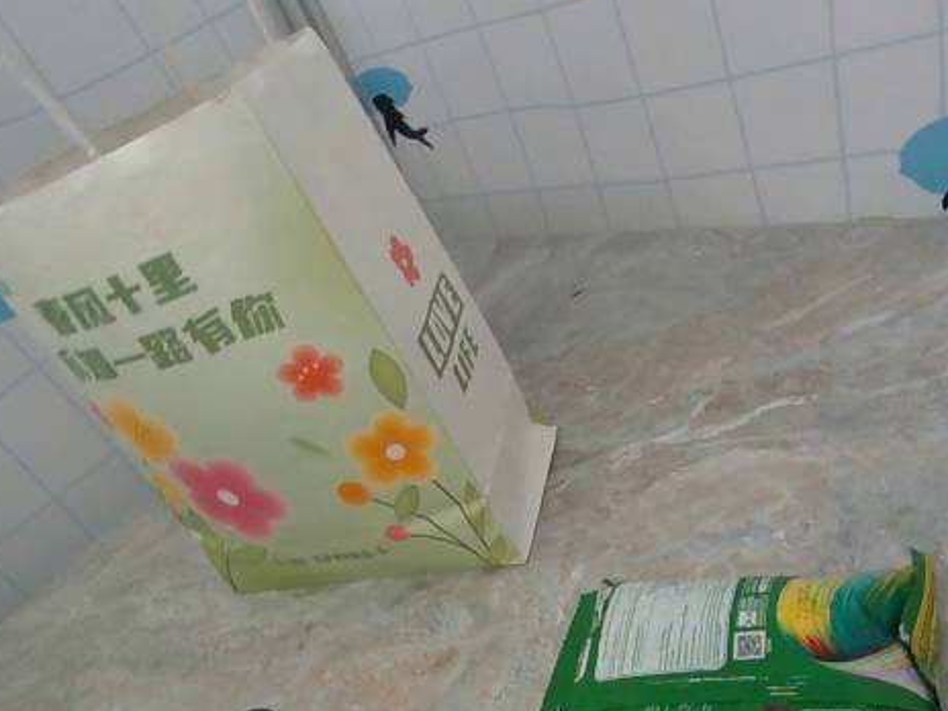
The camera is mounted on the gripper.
<question>Does the paper bag near <309, 458> have a width smaller than 30 centimeters?</question>
<answer>Yes</answer>
<question>Horizontal centring check: should the paper bag near <309, 458> move left or right, with the camera held still?</question>
<answer>right</answer>
